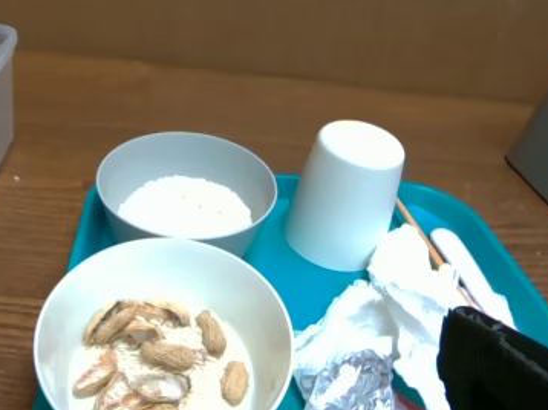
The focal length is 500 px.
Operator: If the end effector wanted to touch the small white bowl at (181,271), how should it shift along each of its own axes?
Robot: Left by 1.3 centimetres, then down by 11.4 centimetres, then forward by 15.2 centimetres
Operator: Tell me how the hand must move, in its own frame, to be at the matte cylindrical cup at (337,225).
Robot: Right by 8.6 centimetres, then down by 11.4 centimetres, then forward by 19.9 centimetres
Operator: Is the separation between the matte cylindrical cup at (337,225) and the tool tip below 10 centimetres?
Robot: No
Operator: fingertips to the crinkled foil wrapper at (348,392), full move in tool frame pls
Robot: Right by 6.8 centimetres, then down by 13.3 centimetres, then forward by 8.8 centimetres
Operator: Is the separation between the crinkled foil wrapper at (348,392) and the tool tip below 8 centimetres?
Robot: No
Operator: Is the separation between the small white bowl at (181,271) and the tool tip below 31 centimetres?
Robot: Yes
